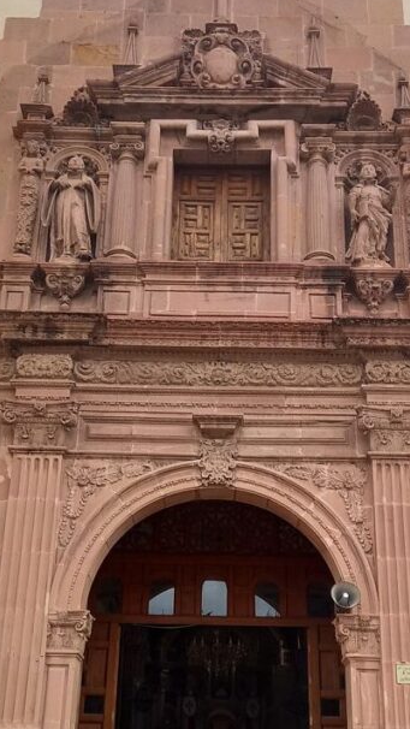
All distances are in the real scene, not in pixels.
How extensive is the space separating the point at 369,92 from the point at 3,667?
25.1ft

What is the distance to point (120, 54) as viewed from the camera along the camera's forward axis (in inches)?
443

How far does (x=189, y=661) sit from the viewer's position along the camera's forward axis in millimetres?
17000

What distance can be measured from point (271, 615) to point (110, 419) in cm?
288

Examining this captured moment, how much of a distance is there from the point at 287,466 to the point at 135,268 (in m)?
2.69

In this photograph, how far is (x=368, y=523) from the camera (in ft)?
27.6

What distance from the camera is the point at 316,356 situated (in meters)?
9.12

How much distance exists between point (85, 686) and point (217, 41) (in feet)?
24.8

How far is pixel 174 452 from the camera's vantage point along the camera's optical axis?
8754 millimetres

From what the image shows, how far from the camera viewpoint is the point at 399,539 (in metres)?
8.28

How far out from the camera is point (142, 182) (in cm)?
1029

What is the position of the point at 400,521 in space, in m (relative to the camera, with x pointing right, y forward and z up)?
(1.86, 8.36, -1.49)

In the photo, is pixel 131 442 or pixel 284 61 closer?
pixel 131 442

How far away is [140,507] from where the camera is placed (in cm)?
851

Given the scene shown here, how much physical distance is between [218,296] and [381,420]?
7.10ft

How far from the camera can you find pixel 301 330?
9.11 metres

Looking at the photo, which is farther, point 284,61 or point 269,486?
point 284,61

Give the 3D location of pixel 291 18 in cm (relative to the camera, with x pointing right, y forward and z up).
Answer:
(108, 1143, 427)

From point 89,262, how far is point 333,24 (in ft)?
15.0

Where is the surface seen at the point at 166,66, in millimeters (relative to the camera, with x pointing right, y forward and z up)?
(-451, 10838, 3494)
